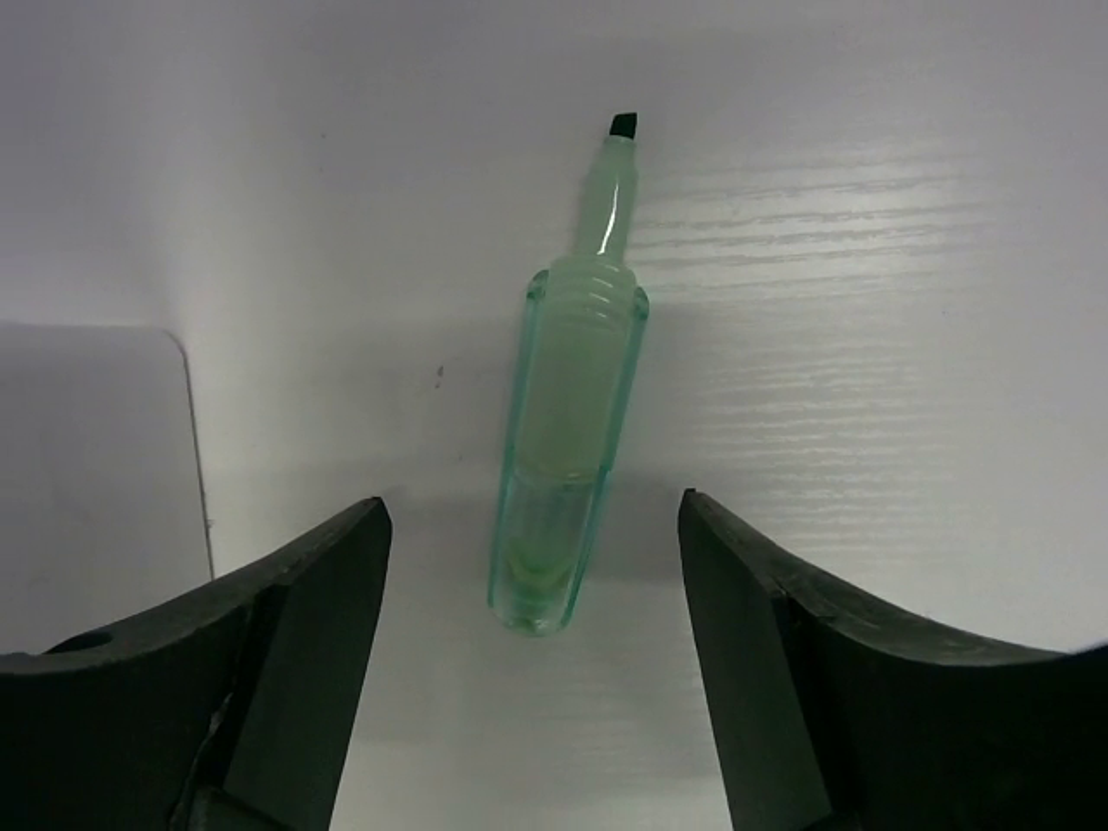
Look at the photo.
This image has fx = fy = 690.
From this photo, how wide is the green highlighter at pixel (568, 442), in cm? 2.7 centimeters
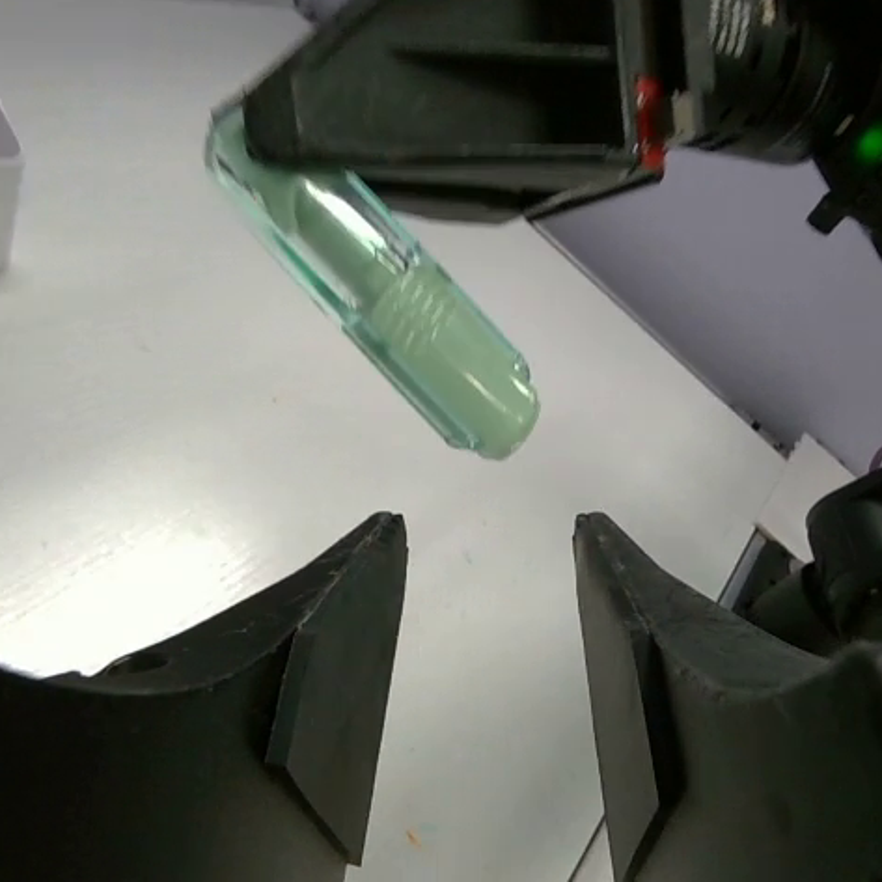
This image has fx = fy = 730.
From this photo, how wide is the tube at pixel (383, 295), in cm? 2.3 centimeters
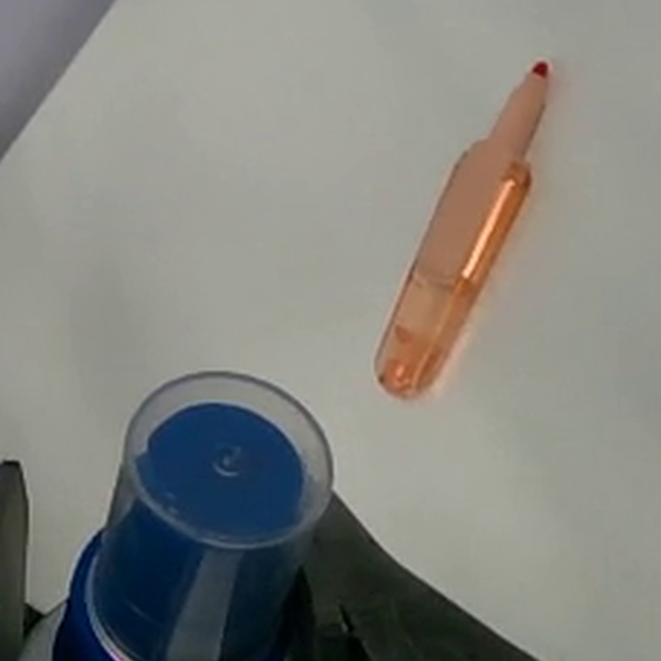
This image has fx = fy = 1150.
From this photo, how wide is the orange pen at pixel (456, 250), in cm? 2.6 centimeters
